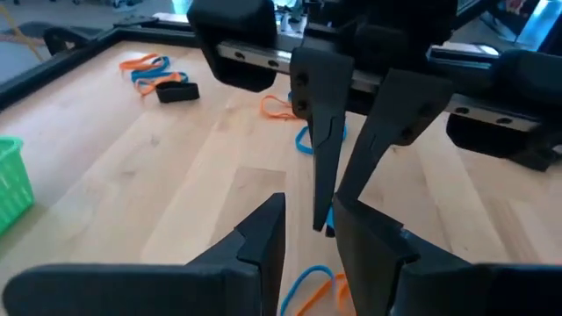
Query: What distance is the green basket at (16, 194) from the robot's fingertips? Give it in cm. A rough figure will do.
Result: approx. 24 cm
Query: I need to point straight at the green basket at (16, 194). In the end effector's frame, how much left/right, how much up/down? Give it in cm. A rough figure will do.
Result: left: 22 cm, down: 4 cm
